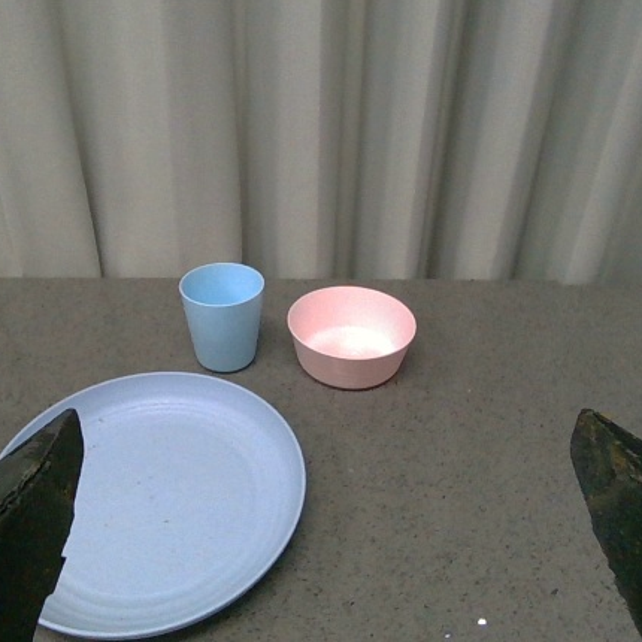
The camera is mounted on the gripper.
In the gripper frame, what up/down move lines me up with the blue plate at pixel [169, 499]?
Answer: It's 27.4 cm down.
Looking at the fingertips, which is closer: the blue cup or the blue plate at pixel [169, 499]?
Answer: It would be the blue plate.
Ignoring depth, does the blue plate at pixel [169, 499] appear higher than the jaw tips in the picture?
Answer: No.
